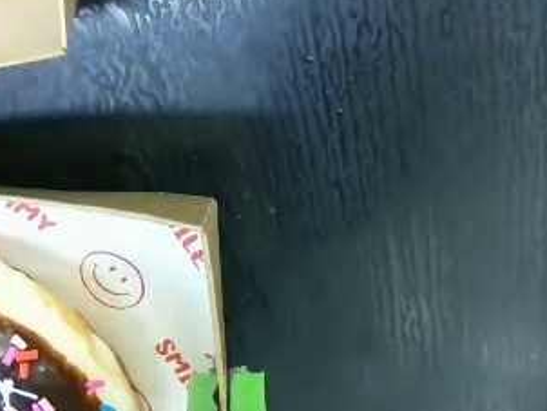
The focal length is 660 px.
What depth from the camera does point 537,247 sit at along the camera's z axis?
16.3 centimetres

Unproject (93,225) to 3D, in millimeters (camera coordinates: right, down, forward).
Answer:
(-40, 4, 142)

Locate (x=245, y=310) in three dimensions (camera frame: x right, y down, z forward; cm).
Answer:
(-0.7, 2.8, 17.7)

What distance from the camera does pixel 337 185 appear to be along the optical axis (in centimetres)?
15.8

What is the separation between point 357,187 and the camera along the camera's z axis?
0.158m

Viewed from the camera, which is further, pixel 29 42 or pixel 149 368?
pixel 149 368

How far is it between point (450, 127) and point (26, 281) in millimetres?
104

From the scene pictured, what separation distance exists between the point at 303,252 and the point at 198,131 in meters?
0.041

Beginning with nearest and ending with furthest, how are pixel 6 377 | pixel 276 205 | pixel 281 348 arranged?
1. pixel 6 377
2. pixel 276 205
3. pixel 281 348

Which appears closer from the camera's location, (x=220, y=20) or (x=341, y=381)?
(x=220, y=20)

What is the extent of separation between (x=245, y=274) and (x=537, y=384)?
0.096 m

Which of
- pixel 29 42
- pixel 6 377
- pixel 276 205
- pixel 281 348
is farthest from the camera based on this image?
pixel 281 348

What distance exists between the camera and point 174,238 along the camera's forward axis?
13.9 cm

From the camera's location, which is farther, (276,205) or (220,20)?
(276,205)

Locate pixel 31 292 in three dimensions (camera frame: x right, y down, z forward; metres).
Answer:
(-0.054, 0.019, 0.139)

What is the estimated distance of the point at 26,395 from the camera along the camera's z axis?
0.137m

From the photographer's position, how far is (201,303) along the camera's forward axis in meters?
0.145

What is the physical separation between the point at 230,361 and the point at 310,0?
0.337 feet

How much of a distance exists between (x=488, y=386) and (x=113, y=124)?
0.131 m

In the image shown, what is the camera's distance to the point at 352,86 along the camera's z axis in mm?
147

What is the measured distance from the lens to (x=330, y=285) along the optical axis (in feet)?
0.563

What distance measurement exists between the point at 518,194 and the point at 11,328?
0.411 feet

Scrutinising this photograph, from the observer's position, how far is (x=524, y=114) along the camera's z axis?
14.7cm
